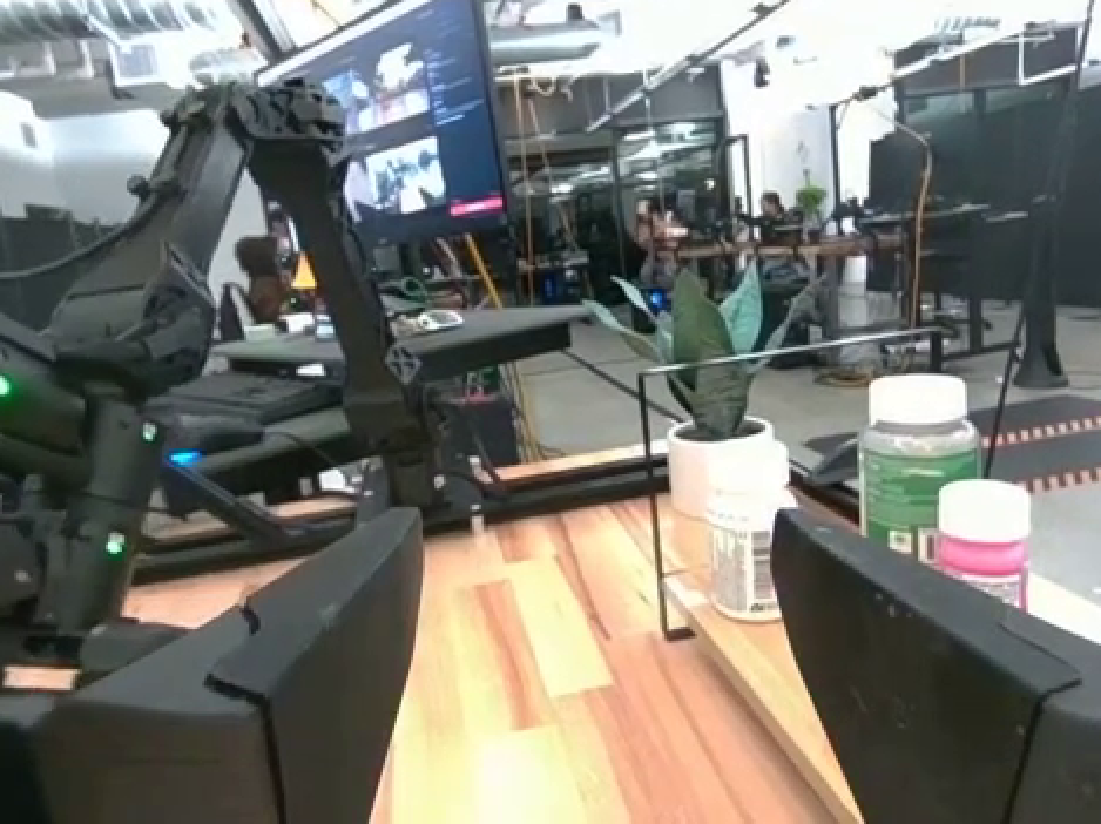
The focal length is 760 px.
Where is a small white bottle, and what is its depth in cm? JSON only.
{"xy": [752, 480], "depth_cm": 40.5}
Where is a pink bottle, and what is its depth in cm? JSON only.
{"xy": [980, 505], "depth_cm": 35.0}
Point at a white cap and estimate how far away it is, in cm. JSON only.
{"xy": [912, 400], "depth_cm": 41.6}
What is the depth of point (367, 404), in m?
0.695
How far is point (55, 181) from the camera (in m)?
4.269
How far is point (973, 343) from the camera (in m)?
3.658
